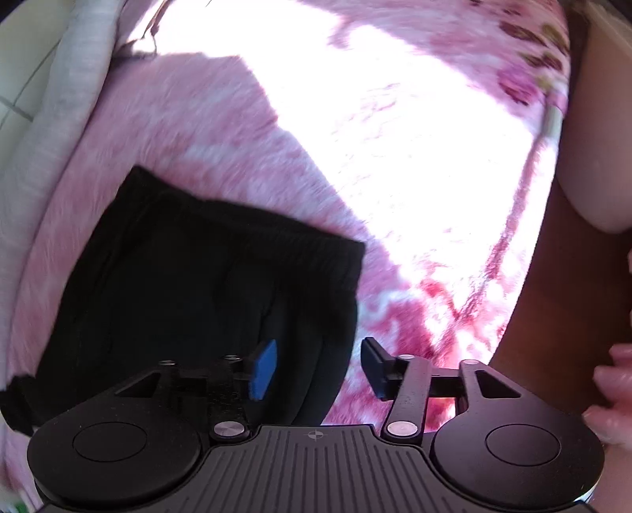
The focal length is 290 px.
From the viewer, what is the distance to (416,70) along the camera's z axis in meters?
0.24

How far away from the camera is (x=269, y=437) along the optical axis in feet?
0.18

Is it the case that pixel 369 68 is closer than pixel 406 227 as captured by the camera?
No

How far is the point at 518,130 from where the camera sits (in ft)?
0.64

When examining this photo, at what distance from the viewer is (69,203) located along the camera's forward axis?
415mm

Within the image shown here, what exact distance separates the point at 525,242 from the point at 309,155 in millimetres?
200

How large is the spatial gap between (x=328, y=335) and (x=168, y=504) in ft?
0.58

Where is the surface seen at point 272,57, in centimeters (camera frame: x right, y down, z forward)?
(-6.1, -29.2, 31.7)

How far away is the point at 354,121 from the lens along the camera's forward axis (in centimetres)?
24.8

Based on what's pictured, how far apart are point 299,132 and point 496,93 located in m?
0.20

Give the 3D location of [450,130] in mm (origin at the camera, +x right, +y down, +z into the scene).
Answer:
(115, -124, 216)

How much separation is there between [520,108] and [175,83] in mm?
499

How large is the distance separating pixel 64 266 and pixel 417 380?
0.56 m

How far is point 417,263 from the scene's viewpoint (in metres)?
0.20

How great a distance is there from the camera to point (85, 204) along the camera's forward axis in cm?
38.8

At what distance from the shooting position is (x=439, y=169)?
0.696 feet

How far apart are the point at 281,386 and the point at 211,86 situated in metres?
0.40

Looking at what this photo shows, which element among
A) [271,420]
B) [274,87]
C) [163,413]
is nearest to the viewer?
[163,413]

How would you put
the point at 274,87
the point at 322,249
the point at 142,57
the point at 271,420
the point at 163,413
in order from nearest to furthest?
the point at 163,413 < the point at 271,420 < the point at 322,249 < the point at 274,87 < the point at 142,57

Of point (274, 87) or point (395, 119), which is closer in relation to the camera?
point (395, 119)

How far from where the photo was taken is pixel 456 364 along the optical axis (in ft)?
0.60

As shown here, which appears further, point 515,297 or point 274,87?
point 274,87

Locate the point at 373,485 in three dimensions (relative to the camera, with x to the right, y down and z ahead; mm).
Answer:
(10, 37, 41)
